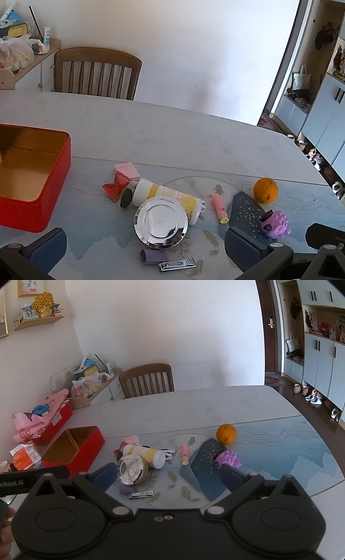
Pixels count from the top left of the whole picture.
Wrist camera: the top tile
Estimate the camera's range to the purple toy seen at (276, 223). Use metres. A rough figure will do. 0.38 metres.
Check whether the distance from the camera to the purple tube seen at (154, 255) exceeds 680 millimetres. No.
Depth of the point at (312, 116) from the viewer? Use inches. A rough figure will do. 98 inches.
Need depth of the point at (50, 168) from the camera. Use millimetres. 411 millimetres.
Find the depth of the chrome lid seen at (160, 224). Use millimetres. 322 millimetres.
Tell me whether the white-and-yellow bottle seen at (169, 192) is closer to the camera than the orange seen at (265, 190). Yes.
